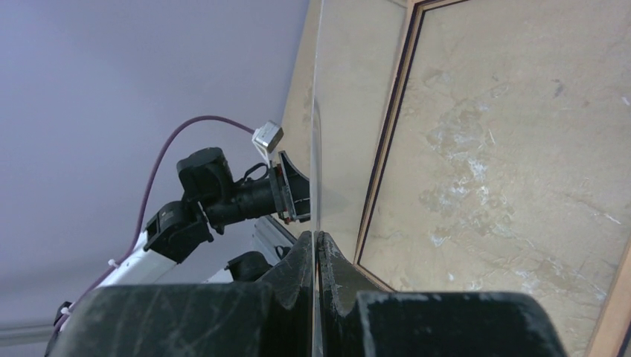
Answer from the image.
Can you tell how far the point at (559, 201) is from the camera?

It's roughly 297 mm from the lens.

How much depth separates the point at (570, 256) from the point at (124, 97)?

385 mm, approximately.

What's the distance to the point at (539, 125) from the camera position?

The depth is 319 mm.

At what distance from the camera does the point at (574, 279) appear?

Depth: 281 mm.

Using depth, how far is the point at (581, 47) from the point at (124, 97)?

Approximately 754 mm.

